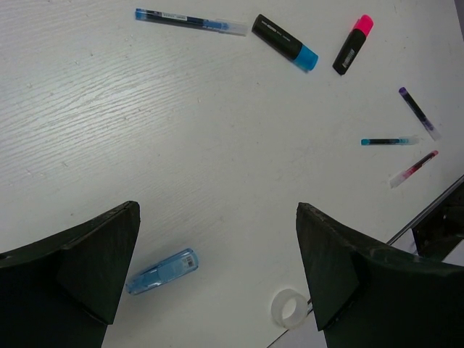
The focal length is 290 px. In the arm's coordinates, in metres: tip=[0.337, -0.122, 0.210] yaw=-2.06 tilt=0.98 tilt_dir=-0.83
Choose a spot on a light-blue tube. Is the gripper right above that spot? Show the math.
Light-blue tube: at (161, 271)
Where the gripper would land: (147, 193)
Error right in the picture ≈ 0.014 m
Error up in the picture ≈ -0.090 m
Picture right, in the arm's axes = (cos(yaw), sin(yaw)) = (cos(-2.06), sin(-2.06)) = (-0.470, -0.883)
Picture up, in the arm's axes = (-sin(yaw), cos(yaw)) = (0.883, -0.470)
Move = error right * picture right + error up * picture up = 0.014 * (-0.470, -0.883) + (-0.090) * (0.883, -0.470) = (-0.086, 0.030) m
Target = tip + move = (0.337, -0.122) + (-0.086, 0.030) = (0.251, -0.092) m
Length of the move = sqrt((-0.086)^2 + 0.030^2) = 0.091 m
Lined up (within 0.02 m)? 0.091 >= 0.02, so no
